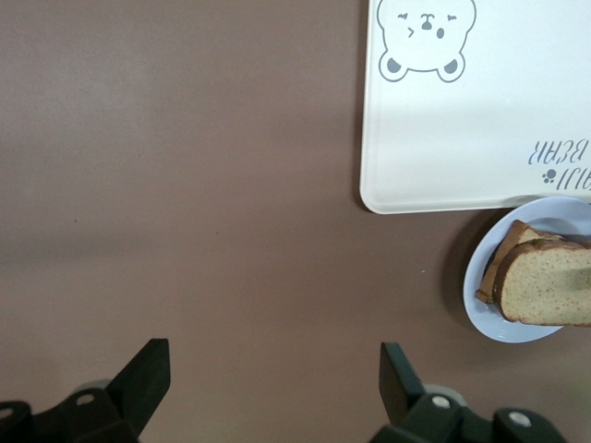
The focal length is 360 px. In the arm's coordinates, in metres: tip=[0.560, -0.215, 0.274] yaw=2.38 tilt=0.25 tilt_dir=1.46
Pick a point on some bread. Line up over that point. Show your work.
Bread: at (542, 281)
Going straight down, the gripper lands at: (253, 212)
Offset right in the image ≈ 0.354 m
Offset up in the image ≈ -0.093 m
Image right, in the arm's axes = (cos(yaw), sin(yaw)) = (cos(2.38), sin(2.38)) = (-0.724, 0.690)
Image up, in the arm's axes = (-sin(yaw), cos(yaw)) = (-0.690, -0.724)
Move = offset right × image right + offset up × image up = 0.354 × (-0.724, 0.690) + (-0.093) × (-0.690, -0.724) = (-0.192, 0.312) m
Target = tip + move = (0.560, -0.215) + (-0.192, 0.312) = (0.368, 0.097) m
Distance to move = √((-0.192)² + 0.312²) = 0.366 m
Lined up to begin with (within 0.02 m)? 0.366 ≥ 0.02, so no
